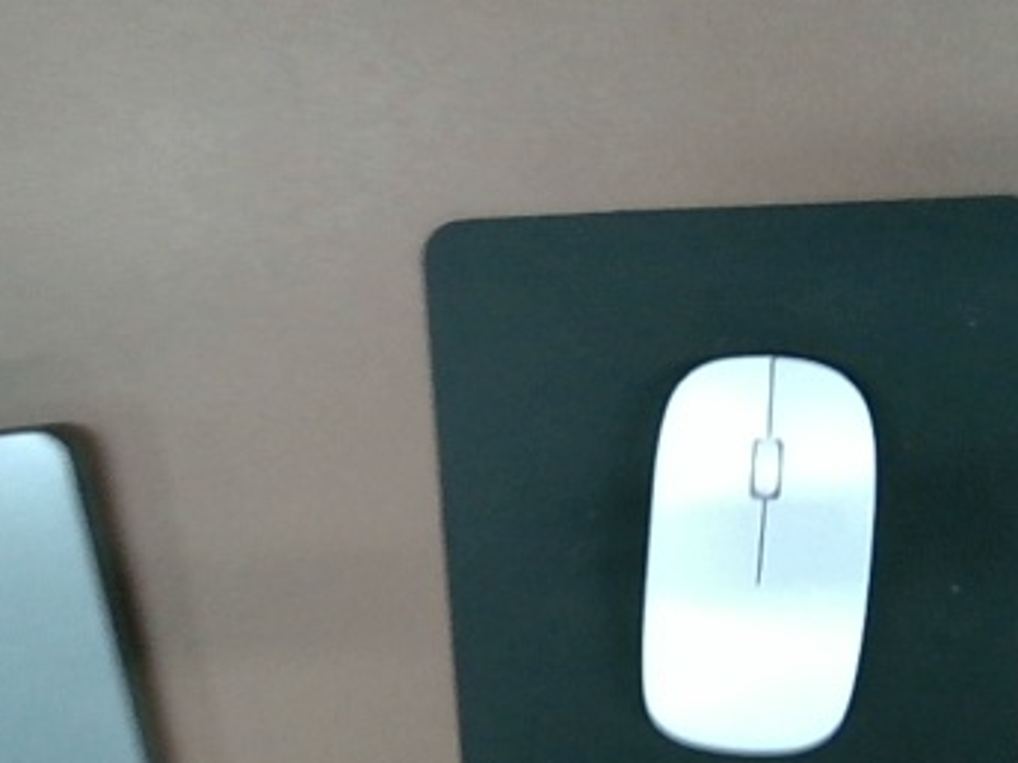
Q: The mouse at (x=762, y=530) — how wide is it in reality (centimetres)?
A: 5.7
